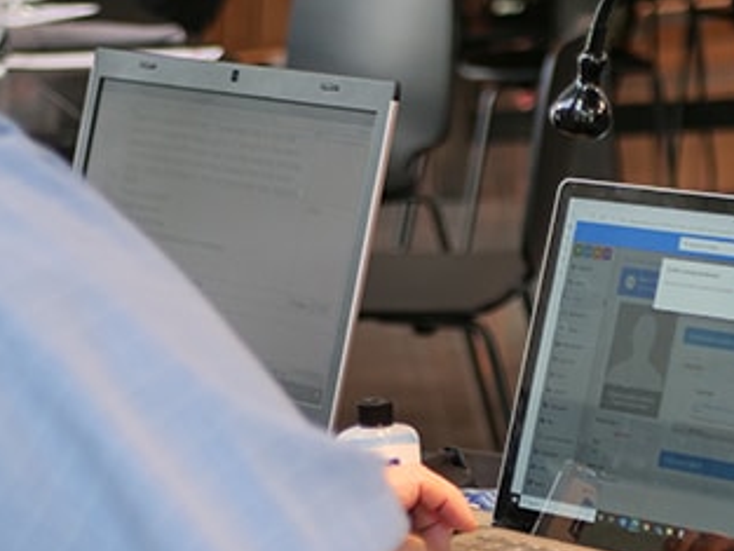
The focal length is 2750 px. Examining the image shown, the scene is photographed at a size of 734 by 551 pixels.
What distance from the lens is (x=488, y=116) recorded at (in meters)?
6.28

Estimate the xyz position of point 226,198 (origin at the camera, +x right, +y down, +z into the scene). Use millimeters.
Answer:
(-105, -58, 2075)

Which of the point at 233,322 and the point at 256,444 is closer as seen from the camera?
the point at 256,444

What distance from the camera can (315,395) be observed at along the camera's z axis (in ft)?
6.47

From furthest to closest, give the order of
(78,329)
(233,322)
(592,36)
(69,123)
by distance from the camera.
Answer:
(69,123)
(233,322)
(592,36)
(78,329)

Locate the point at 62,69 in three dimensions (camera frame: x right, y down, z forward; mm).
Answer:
(-444, -301, 4046)

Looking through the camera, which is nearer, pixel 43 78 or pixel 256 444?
pixel 256 444

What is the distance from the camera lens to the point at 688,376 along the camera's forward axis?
5.74 feet

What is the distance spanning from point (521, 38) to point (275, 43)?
127 inches

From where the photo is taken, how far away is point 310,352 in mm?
1997

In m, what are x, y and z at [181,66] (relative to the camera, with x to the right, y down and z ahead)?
(-0.14, -0.16, 2.12)

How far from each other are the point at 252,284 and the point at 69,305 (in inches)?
36.5

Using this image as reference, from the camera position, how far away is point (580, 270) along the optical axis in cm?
182

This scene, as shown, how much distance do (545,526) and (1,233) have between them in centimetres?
78

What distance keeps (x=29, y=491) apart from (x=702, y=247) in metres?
0.76

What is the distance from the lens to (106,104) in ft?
7.12

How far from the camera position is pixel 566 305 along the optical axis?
71.8 inches

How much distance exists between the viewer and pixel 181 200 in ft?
6.91

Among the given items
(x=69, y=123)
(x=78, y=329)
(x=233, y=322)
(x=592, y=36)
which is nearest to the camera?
(x=78, y=329)

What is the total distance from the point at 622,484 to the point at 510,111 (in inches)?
220

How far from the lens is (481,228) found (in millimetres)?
6730

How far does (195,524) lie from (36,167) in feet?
0.59

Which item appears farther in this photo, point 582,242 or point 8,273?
point 582,242
